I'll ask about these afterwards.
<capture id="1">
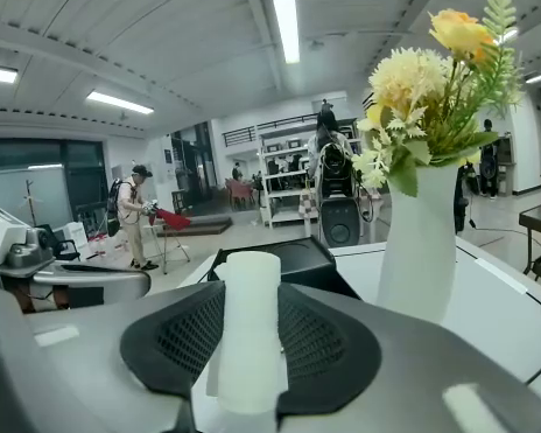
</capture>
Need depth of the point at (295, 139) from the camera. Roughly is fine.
I'd say 3.1 meters.
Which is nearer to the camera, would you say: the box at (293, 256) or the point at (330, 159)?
That would be the box at (293, 256).
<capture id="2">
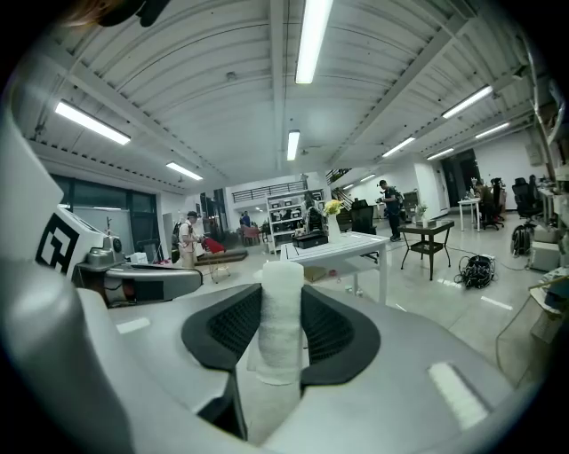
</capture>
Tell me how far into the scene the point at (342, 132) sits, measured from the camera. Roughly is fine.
2.8 meters or so.
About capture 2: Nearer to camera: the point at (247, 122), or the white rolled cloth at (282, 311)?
The white rolled cloth at (282, 311).
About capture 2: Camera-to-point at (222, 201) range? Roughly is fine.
Depth: 5.0 meters.
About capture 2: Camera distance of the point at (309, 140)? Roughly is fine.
I'd say 3.0 meters.
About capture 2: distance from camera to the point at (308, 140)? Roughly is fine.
Its depth is about 3.0 meters.
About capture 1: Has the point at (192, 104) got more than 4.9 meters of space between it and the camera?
No
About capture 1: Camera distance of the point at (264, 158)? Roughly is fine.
About 3.2 meters from the camera.
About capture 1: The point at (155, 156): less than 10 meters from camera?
Yes
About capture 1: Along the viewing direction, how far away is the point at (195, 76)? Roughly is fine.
About 2.2 meters.
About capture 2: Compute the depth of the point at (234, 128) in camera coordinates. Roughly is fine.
The point at (234, 128) sits about 2.2 meters away.
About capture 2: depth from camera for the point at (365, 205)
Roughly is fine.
The camera is 2.4 meters from the point at (365, 205).
